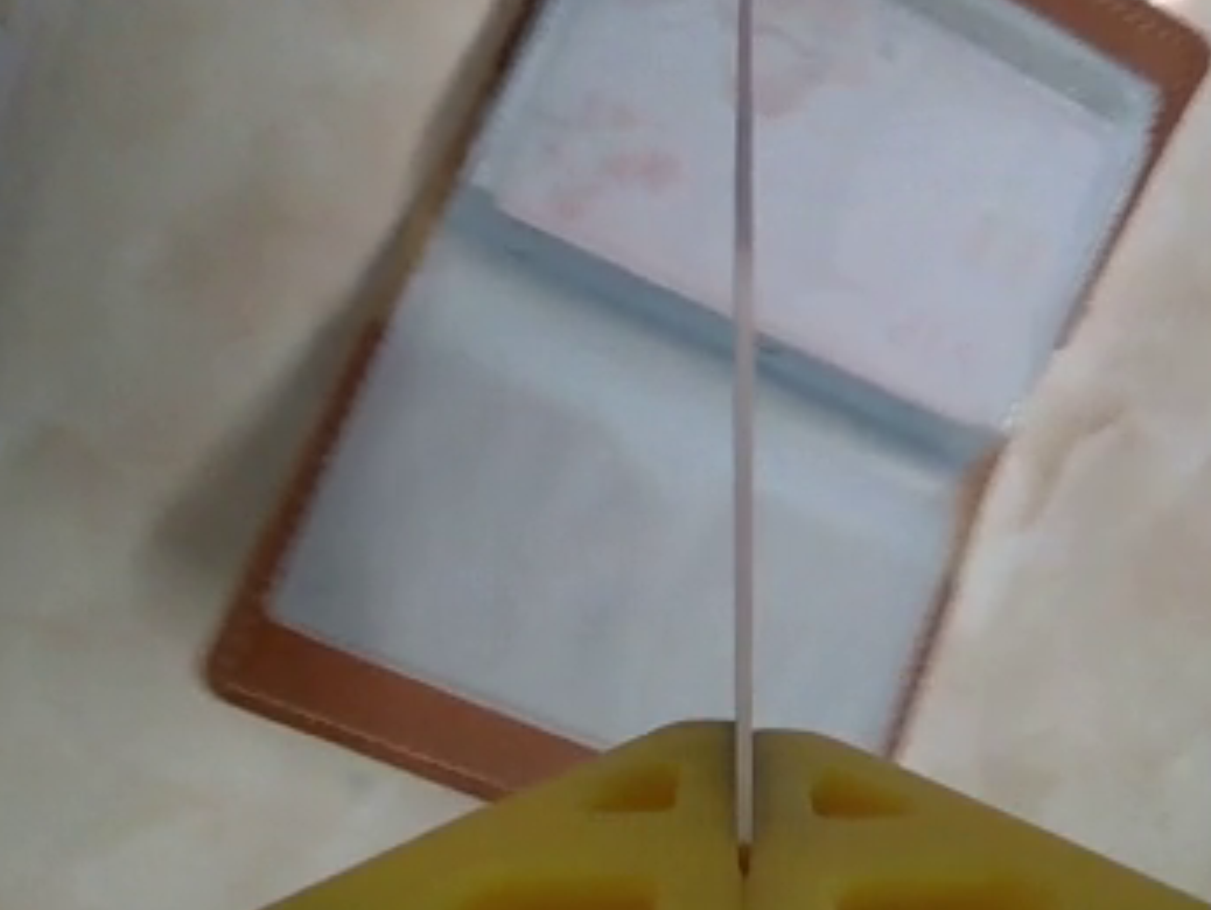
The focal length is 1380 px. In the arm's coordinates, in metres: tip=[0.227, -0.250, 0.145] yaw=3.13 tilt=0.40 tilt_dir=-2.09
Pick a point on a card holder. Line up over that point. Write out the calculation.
Card holder: at (866, 183)
Where the gripper would land: (593, 444)
Offset right in the picture ≈ 0.043 m
Offset up in the picture ≈ 0.038 m
Picture right, in the arm's axes = (cos(yaw), sin(yaw)) = (cos(3.13), sin(3.13)) = (-1.000, 0.012)
Picture up, in the arm's axes = (-sin(yaw), cos(yaw)) = (-0.012, -1.000)
Move = offset right × picture right + offset up × picture up = 0.043 × (-1.000, 0.012) + 0.038 × (-0.012, -1.000) = (-0.043, -0.037) m
Target = tip + move = (0.227, -0.250) + (-0.043, -0.037) = (0.184, -0.287) m
Distance to move = √((-0.043)² + (-0.037)²) = 0.057 m
Lined up before the move (within 0.02 m)? 0.057 ≥ 0.02, so no
